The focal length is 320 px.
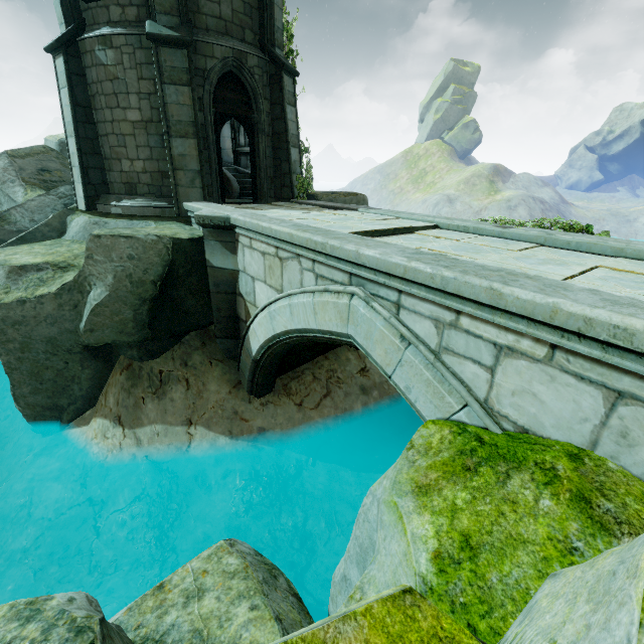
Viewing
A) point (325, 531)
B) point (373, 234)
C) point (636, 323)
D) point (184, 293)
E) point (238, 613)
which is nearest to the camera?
point (636, 323)

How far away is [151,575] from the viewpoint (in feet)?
18.8

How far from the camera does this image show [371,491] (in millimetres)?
3396

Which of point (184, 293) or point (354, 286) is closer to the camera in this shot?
point (354, 286)

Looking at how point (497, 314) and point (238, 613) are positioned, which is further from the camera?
point (238, 613)

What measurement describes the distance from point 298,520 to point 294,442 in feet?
5.54

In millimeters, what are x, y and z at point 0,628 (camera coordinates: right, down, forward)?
(-2365, 2254, 2369)

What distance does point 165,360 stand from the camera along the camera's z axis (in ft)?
26.6

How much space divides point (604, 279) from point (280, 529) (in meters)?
7.03

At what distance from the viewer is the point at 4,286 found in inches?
299

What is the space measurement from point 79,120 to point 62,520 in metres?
10.3

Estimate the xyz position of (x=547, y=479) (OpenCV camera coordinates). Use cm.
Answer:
(167, 116, 238)

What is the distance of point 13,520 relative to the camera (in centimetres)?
701

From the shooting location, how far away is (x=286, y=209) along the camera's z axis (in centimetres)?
877

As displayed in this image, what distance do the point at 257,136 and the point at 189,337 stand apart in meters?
6.76

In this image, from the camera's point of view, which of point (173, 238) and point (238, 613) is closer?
point (238, 613)

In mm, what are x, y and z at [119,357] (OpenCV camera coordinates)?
(-5015, 884, 7965)

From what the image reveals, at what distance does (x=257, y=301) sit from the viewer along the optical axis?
6797 millimetres

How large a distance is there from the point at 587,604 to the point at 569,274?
359 centimetres

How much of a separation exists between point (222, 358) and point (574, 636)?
8.36m

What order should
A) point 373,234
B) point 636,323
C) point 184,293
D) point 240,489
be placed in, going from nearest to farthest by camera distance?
point 636,323 < point 373,234 < point 240,489 < point 184,293

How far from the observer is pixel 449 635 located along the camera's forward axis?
128 centimetres

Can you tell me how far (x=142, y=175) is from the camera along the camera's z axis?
9469 mm
